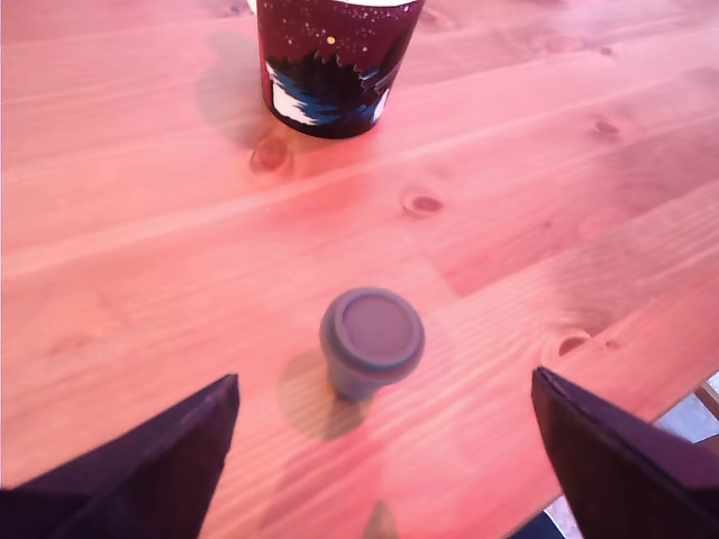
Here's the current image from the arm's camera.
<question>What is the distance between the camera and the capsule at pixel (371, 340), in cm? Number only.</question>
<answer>16.4</answer>
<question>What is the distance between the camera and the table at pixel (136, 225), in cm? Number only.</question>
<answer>22.2</answer>
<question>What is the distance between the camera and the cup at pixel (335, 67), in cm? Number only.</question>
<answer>23.7</answer>
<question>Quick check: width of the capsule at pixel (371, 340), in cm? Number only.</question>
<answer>3.5</answer>
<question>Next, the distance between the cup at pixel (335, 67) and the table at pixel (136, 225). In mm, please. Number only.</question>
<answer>115</answer>
